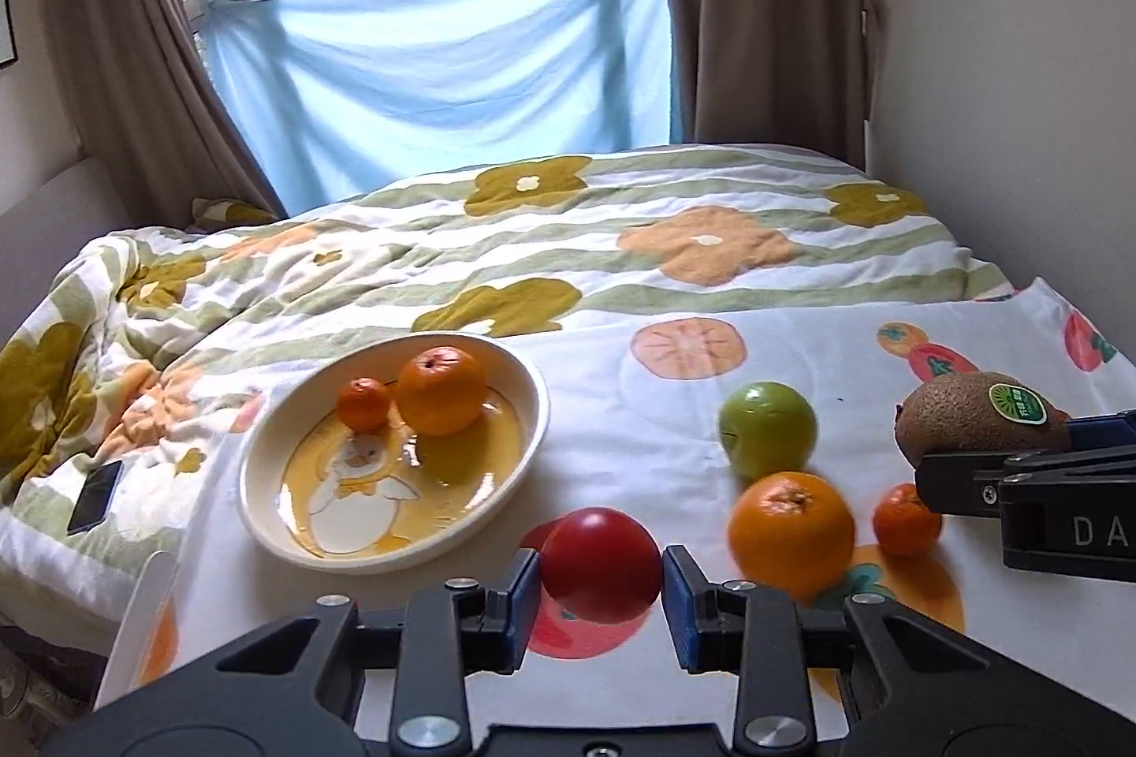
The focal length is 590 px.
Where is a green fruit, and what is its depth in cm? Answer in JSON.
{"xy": [767, 429], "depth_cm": 29.4}
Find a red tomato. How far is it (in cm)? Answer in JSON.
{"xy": [601, 565], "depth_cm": 14.1}
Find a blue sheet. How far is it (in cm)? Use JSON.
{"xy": [448, 72], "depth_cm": 133.4}
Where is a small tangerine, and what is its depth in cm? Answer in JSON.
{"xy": [363, 404], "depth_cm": 35.4}
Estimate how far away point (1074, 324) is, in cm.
38.0
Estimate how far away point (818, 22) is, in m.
1.17
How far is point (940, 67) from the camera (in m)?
0.94
